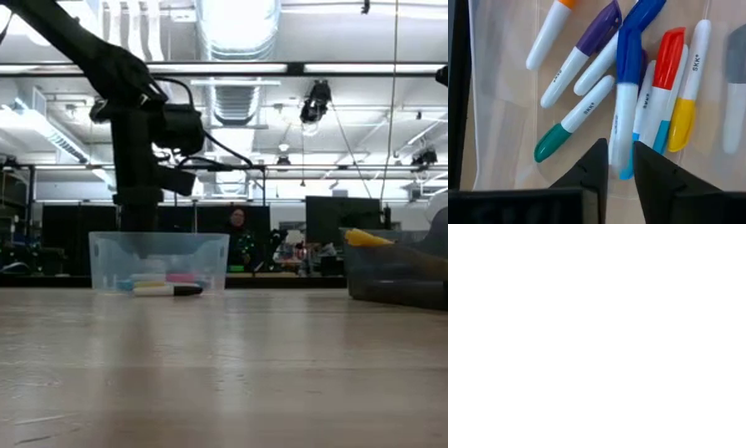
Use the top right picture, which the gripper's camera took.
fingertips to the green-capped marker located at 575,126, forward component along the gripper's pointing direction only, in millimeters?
36mm
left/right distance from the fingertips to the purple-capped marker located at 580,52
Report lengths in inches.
Left 1.0in
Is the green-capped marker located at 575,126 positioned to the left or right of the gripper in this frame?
Left
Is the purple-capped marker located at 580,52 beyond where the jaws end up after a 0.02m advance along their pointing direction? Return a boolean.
True
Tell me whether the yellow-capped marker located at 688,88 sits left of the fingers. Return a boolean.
False
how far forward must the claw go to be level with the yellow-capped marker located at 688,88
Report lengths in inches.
1.3in
